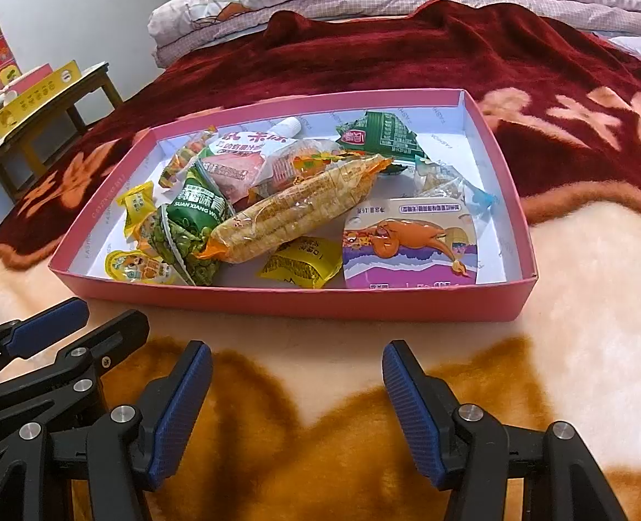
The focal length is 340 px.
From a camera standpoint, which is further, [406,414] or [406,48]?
[406,48]

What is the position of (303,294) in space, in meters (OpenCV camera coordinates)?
(-0.007, 0.013, 0.131)

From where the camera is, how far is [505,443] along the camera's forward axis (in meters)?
0.064

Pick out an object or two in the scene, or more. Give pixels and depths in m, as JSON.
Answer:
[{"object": "duck", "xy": [409, 250], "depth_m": 0.138}]

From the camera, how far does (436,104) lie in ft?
0.737

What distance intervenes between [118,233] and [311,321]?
176mm

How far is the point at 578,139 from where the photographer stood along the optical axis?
209 millimetres

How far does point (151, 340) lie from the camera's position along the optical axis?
16.5 centimetres

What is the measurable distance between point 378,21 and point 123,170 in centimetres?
67.0

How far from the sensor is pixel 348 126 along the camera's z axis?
195 mm

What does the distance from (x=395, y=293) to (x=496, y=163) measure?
4.17 inches

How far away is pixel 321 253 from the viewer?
0.156 m

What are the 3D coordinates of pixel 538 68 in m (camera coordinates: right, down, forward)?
(0.298, -0.255, 0.331)

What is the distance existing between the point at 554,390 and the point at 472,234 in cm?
7.7

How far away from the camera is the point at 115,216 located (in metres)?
0.240

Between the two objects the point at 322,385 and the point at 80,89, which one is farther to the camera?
the point at 80,89

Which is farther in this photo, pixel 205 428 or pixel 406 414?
pixel 205 428

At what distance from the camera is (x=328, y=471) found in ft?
0.367
